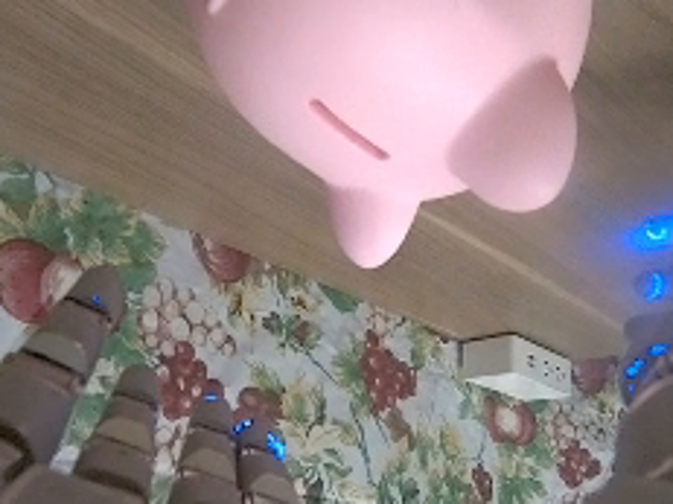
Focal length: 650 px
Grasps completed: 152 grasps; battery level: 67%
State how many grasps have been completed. 152 grasps
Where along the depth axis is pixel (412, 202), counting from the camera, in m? 0.24
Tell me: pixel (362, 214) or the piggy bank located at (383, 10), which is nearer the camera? piggy bank located at (383, 10)
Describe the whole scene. A smooth pink piggy bank with a coin slot is at the top of the view, against a wood-grain surface. Below it is a fruit-patterned cloth, with a small white box-shaped object with dark holes or marks to the right. Dark segmented gripper fingers and glowing blue lights show at the edges.
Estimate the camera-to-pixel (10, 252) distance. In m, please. 0.44
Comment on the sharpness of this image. The image is rather soft and low in resolution, so fine details are blurry.
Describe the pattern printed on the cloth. Fruit, flowers and green leaves on a pale background.
